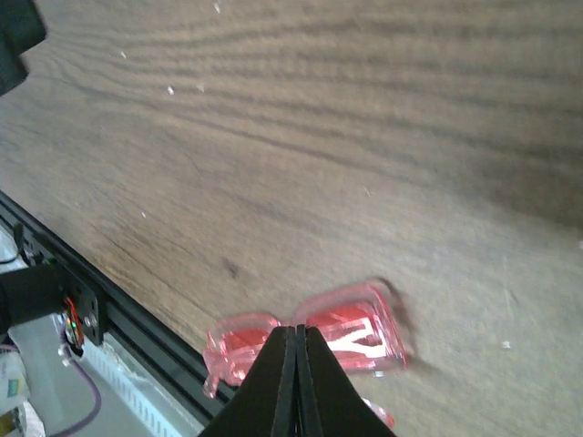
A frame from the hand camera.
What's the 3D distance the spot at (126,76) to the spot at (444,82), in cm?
roughly 24.8 cm
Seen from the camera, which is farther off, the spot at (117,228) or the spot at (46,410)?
the spot at (46,410)
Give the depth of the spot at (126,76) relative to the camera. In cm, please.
roughly 28.4 cm
